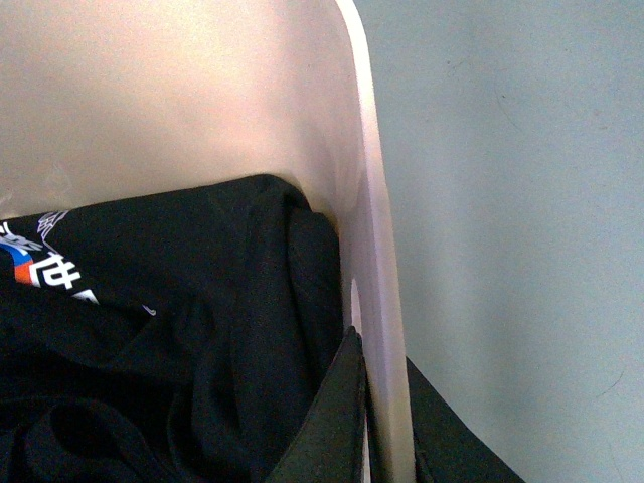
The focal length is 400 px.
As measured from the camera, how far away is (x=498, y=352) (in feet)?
0.883

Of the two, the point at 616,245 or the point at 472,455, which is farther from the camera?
the point at 616,245

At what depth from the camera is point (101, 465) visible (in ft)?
0.683

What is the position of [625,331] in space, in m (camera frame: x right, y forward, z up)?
(0.201, 0.263, -0.056)

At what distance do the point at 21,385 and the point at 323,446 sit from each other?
236mm

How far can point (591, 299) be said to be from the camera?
0.271m

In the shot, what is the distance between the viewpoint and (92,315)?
0.235 m

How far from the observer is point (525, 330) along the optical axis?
27.1cm

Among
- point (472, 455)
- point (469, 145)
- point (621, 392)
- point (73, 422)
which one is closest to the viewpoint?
point (472, 455)

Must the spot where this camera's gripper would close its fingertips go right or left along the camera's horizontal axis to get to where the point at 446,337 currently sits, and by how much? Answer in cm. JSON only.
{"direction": "right", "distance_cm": 7.7}

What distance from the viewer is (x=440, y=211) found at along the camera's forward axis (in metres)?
0.298

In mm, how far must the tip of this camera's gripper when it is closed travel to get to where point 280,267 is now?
76

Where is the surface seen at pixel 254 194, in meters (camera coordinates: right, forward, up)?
(-0.035, 0.205, 0.026)

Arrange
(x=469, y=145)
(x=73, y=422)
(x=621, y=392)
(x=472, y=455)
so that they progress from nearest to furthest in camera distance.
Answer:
(x=472, y=455)
(x=73, y=422)
(x=621, y=392)
(x=469, y=145)

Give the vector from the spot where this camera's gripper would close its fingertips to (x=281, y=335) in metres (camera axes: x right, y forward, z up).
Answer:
(-0.024, 0.054, -0.012)

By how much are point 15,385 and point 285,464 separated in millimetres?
236

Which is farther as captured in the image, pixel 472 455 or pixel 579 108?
pixel 579 108

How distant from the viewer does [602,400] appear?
0.833ft

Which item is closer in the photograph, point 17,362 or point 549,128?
point 17,362

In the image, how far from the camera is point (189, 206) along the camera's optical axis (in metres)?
0.220

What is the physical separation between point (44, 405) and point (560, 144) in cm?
37.8

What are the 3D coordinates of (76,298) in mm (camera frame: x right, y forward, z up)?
(-149, 240, -31)

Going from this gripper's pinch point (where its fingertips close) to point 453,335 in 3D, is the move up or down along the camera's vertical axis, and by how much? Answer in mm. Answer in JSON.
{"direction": "down", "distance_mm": 39}

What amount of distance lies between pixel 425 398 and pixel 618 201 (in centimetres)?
29.3

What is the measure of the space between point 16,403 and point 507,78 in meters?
0.392

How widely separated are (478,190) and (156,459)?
269 millimetres

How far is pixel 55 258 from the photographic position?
24.1cm
